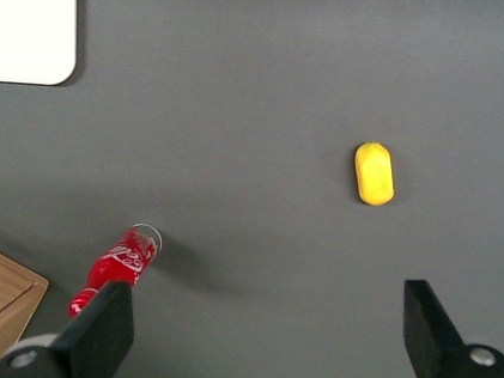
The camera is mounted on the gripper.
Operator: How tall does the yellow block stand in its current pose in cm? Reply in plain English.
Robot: The yellow block stands 5.0 cm high.
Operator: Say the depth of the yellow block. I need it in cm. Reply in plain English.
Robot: From where the picture was taken, the yellow block is about 57.6 cm away.
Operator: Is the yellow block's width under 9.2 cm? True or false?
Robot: True.
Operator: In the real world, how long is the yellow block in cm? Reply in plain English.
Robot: The span of the yellow block along its longest direction is 8.1 cm.
